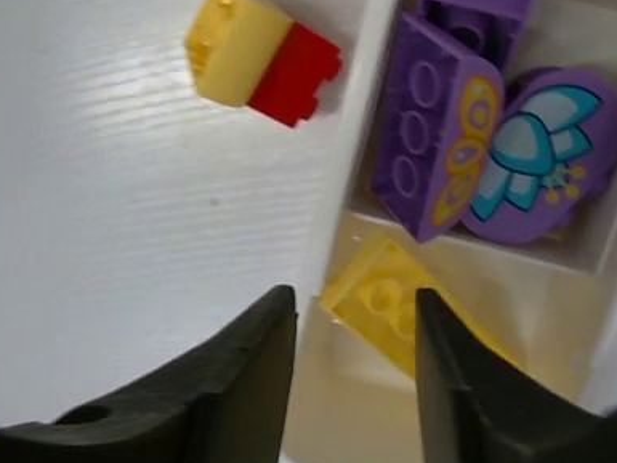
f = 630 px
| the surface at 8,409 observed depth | 11.8 inches. |
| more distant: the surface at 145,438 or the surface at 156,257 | The surface at 156,257. |
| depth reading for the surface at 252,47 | 7.5 inches. |
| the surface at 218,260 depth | 10.4 inches. |
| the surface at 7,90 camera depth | 10.1 inches. |
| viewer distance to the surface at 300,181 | 9.8 inches. |
